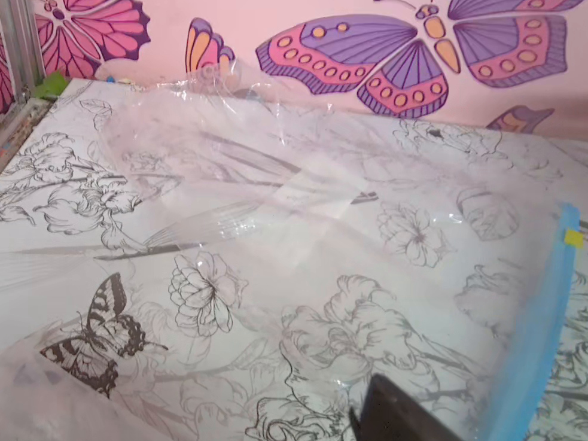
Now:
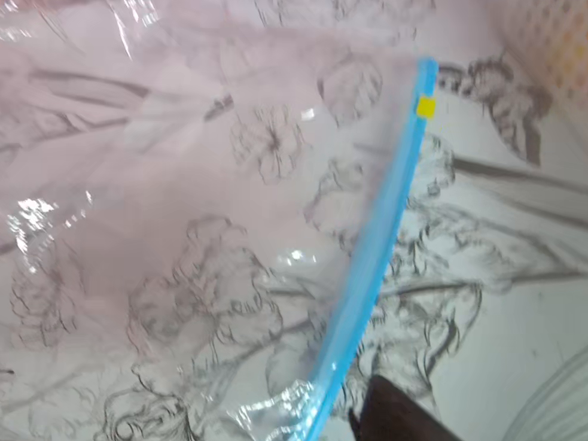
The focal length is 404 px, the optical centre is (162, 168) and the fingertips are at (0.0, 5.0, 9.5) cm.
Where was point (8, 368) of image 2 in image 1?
[162, 344]
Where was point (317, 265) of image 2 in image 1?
[471, 346]
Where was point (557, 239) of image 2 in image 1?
out of view
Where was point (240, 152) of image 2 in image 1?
[386, 235]
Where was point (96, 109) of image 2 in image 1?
[252, 170]
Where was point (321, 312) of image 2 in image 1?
[480, 387]
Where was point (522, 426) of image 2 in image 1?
out of view
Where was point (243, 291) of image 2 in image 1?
[396, 346]
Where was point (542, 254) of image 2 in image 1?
out of view
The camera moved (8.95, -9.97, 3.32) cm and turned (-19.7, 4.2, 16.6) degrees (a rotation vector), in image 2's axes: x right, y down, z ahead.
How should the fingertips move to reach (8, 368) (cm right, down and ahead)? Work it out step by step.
Same point in image 1: (162, 344)
Lens distortion: small
Corrected for the turn = (162, 344) rotated by (19.7, -4.2, -16.6) degrees = (161, 194)
Parallax in y = 194 - 368 = -174 px
Pixels from centre = 194 - 168 = 26 px
Depth = (focal length * move down - pixels from centre * move ahead) / parallax = (404 * (-9.97) - 26 * 3.32) / (-174) = (-4027.88 - 86.32) / (-174) = -4114.2 / (-174) = 23.6 cm
Right of the camera ≈ -9.1 cm
Down from the camera ≈ 11.0 cm
Offset = (right, down, depth) - fingertips = (-9.1, 11.0, 23.6) - (0.0, 5.0, 9.5) = (-9.1, 6.0, 14.1) cm
Between the fingers? no
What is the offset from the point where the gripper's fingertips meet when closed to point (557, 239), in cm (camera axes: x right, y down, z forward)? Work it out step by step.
Same point in image 1: out of view, so can't triangulate
Depth by eye ≈ 23.4 cm
Right of the camera ≈ 23.0 cm
Down from the camera ≈ 3.9 cm
Offset = (right, down, depth) - fingertips = (23.0, 3.9, 23.4) - (0.0, 5.0, 9.5) = (23.0, -1.1, 13.9) cm
Between the fingers? no
